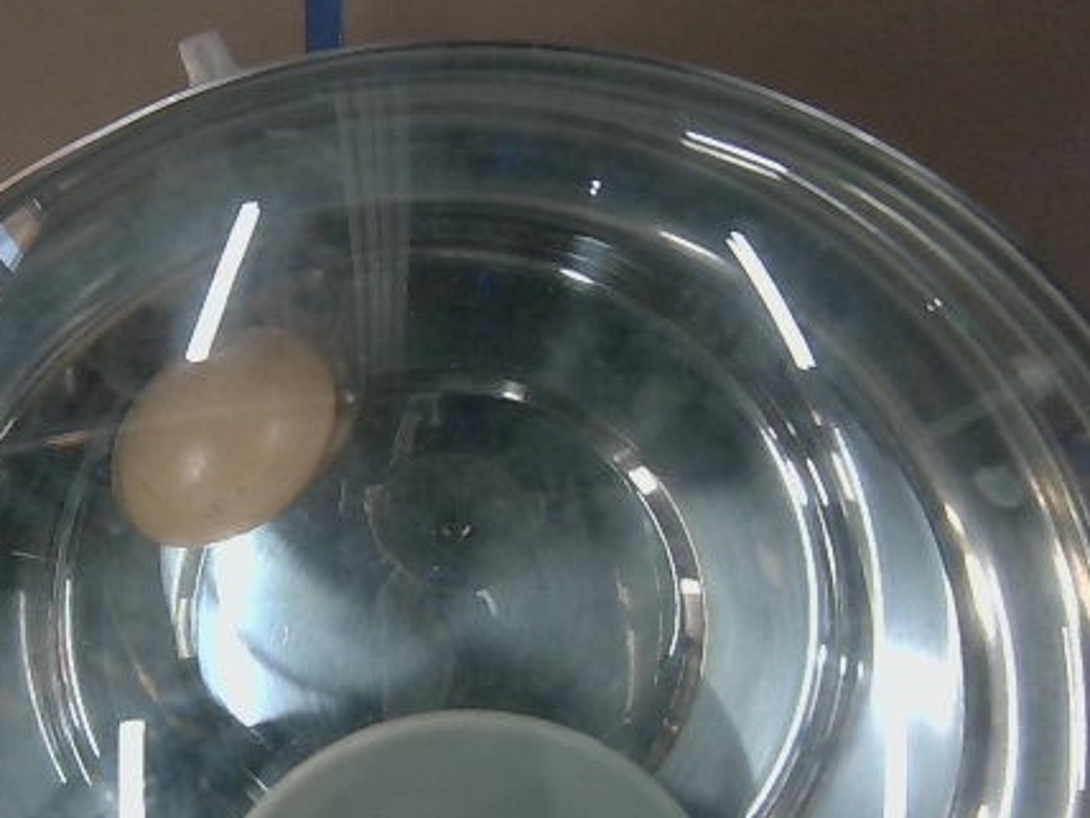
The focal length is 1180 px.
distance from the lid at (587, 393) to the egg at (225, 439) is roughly 3.1 inches
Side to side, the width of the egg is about 2.0 inches.
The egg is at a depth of 9.4 inches.
